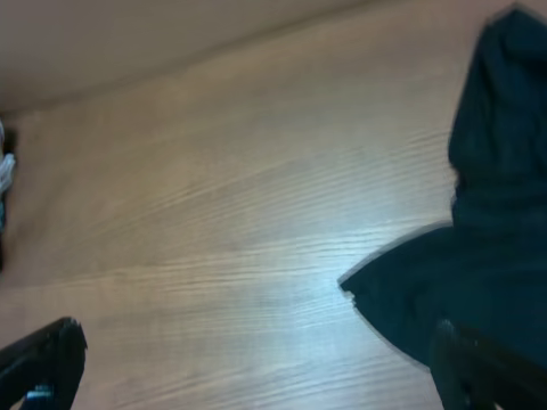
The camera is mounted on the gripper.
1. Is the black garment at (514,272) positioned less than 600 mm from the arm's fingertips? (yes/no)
yes
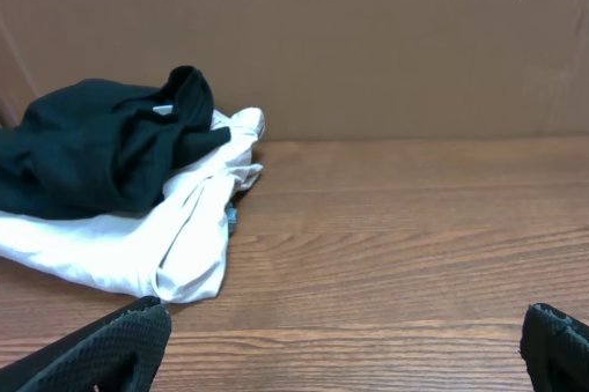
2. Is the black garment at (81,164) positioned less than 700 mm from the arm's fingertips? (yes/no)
yes
